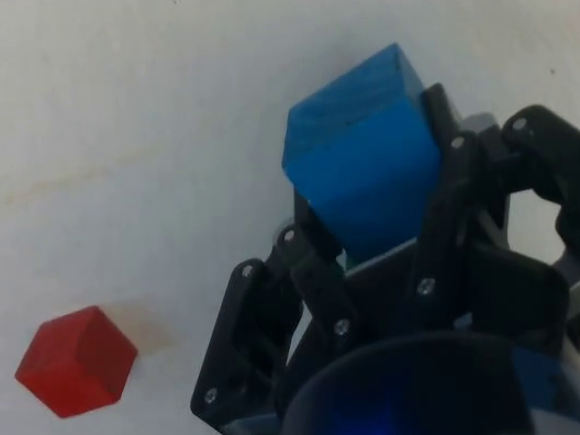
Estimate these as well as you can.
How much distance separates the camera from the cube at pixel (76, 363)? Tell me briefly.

That's 42.4 cm.

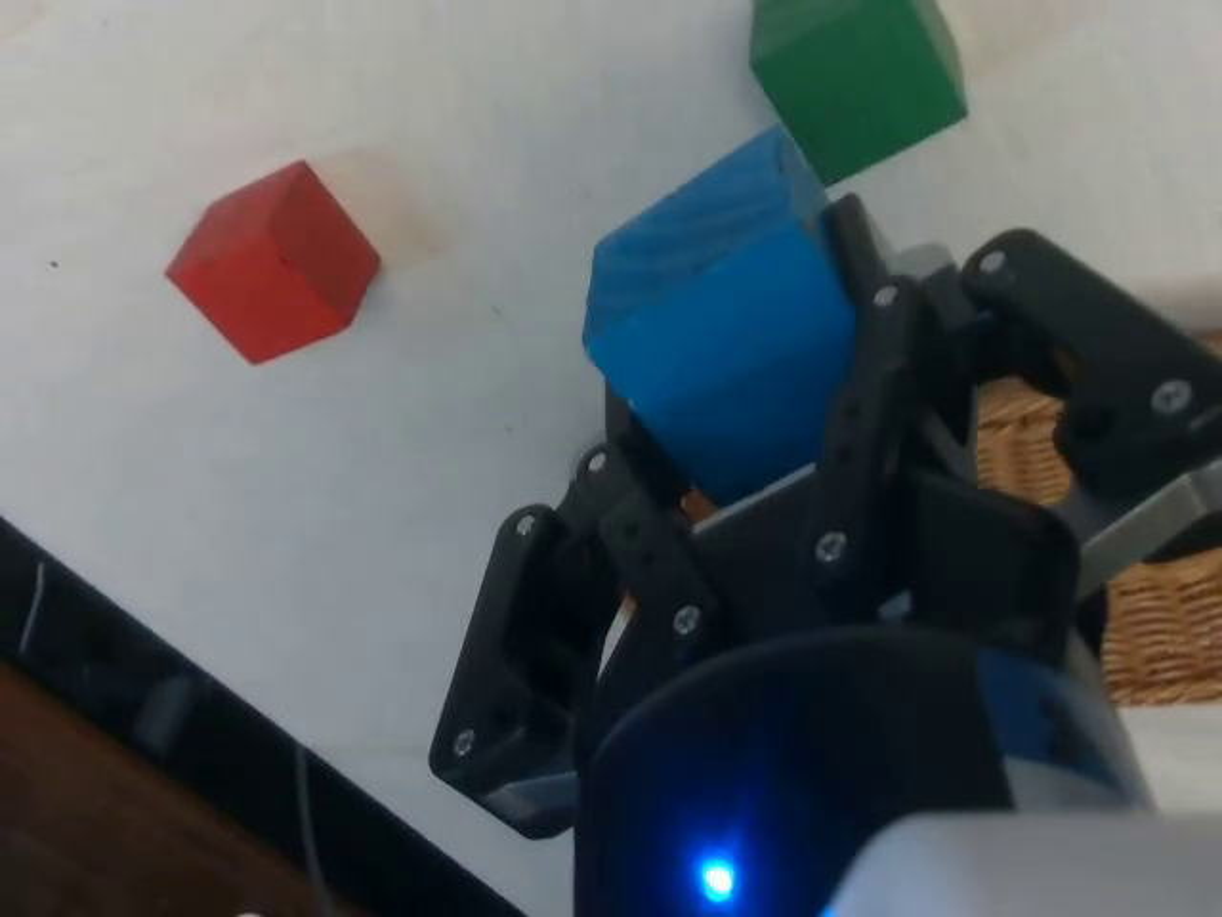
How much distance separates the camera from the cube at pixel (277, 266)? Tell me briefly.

That's 42.3 cm.

